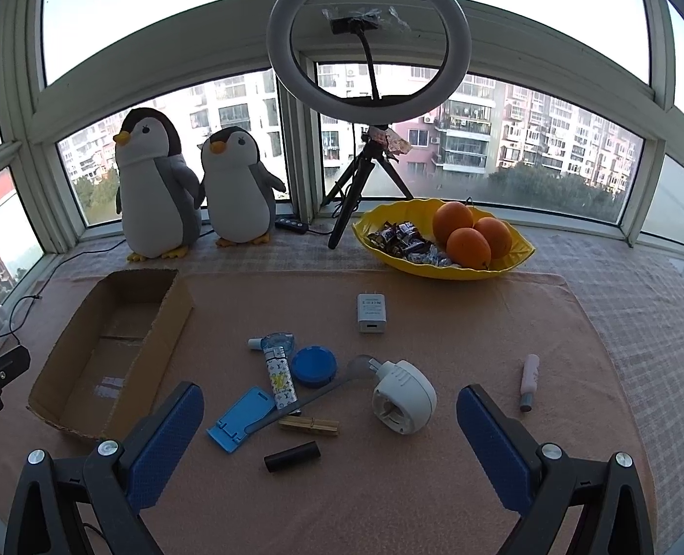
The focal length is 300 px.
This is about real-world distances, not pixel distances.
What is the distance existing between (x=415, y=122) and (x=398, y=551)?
632 mm

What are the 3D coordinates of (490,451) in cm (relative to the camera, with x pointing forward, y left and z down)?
(7.5, -4.8, 5.4)

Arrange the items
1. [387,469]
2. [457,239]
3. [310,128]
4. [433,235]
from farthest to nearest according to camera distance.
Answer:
[433,235] → [310,128] → [457,239] → [387,469]

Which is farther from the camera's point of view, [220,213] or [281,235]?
[281,235]

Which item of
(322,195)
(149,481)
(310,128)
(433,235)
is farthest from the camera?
(322,195)

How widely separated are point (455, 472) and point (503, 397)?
4.14 inches

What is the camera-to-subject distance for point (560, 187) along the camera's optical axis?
0.56m

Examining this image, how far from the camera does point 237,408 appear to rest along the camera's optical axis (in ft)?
0.92

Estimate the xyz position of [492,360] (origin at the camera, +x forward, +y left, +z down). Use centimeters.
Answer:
(32.4, -18.5, 9.8)

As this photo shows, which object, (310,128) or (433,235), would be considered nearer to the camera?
(310,128)

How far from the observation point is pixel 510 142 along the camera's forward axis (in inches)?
20.31

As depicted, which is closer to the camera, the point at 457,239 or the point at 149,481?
the point at 149,481

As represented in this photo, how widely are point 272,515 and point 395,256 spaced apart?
15.28 inches

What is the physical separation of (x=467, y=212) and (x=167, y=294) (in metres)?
0.47

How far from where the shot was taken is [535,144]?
1.674ft

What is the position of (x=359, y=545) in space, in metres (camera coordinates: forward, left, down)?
(0.177, -0.018, 0.222)

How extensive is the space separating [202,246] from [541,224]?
738mm

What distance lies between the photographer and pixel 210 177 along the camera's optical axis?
0.46 metres

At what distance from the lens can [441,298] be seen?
411mm

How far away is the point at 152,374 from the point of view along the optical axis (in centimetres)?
28.5

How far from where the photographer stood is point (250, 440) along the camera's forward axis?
25.7 cm

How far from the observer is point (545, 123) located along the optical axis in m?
0.48

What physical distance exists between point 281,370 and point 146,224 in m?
0.40
